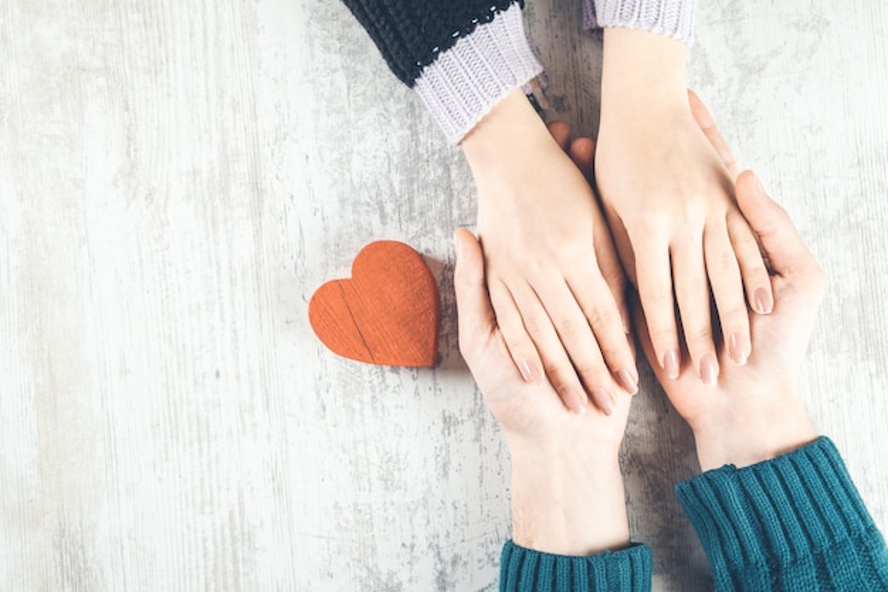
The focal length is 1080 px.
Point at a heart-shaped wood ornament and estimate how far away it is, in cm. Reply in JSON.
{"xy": [380, 308], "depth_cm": 65.5}
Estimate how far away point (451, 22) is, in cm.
61.0
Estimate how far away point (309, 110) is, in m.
0.69
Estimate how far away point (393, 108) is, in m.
0.68
